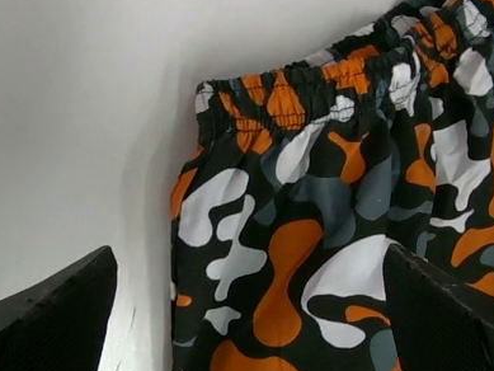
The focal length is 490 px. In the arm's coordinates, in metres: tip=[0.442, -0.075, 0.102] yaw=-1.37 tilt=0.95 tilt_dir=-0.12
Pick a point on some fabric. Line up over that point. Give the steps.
Fabric: pixel (475, 130)
Where the gripper would land: (199, 236)
Gap right in the picture ≈ 0.142 m
Gap up in the picture ≈ 0.047 m
Picture right, in the arm's axes = (cos(yaw), sin(yaw)) = (cos(-1.37), sin(-1.37)) = (0.199, -0.980)
Picture up, in the arm's axes = (-sin(yaw), cos(yaw)) = (0.980, 0.199)
Move = gap right × picture right + gap up × picture up = 0.142 × (0.199, -0.980) + 0.047 × (0.980, 0.199) = (0.074, -0.130) m
New position = tip + move = (0.442, -0.075) + (0.074, -0.130) = (0.516, -0.205) m
Length of the move = √(0.074² + (-0.130)²) = 0.150 m
Lined up already (within 0.02 m)? 0.150 ≥ 0.02, so no
